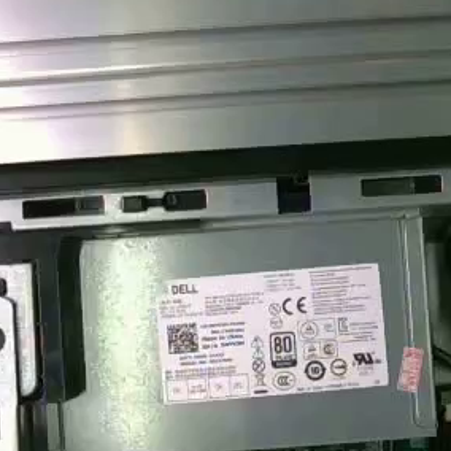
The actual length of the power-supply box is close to 117 millimeters.
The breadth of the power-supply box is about 76 millimeters.
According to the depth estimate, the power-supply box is 214 millimeters from the camera.
